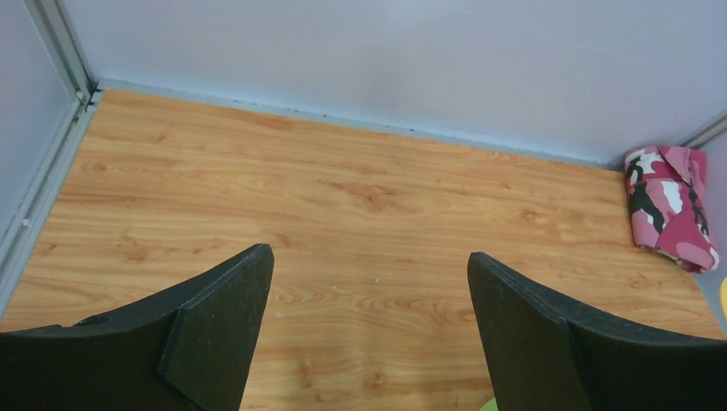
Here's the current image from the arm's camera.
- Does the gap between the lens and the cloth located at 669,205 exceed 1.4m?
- No.
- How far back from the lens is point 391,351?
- Its depth is about 0.486m.
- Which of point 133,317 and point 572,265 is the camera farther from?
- Point 572,265 is further.
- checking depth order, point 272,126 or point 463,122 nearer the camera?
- Point 272,126 is nearer the lens.
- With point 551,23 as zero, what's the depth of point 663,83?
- Point 663,83 sits 0.117m further back.
